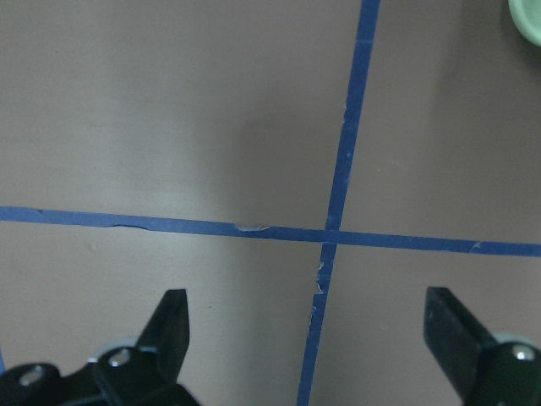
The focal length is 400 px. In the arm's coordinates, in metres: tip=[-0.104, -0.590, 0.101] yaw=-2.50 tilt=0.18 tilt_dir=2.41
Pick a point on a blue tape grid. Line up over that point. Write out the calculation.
Blue tape grid: pixel (338, 238)
Spot straight below the gripper: (292, 203)
Offset right in the image: about 0.030 m
Offset up in the image: about -0.026 m
Image right, in the arm's axes = (cos(yaw), sin(yaw)) = (cos(-2.50), sin(-2.50)) = (-0.801, -0.598)
Image up, in the arm's axes = (-sin(yaw), cos(yaw)) = (0.598, -0.801)
Move = offset right * image right + offset up * image up = 0.030 * (-0.801, -0.598) + (-0.026) * (0.598, -0.801) = (-0.040, 0.003) m
Goal = tip + move = (-0.104, -0.590) + (-0.040, 0.003) = (-0.144, -0.587) m
Distance to move = sqrt((-0.040)^2 + 0.003^2) = 0.040 m
Lined up already (within 0.02 m)? 0.040 >= 0.02, so no
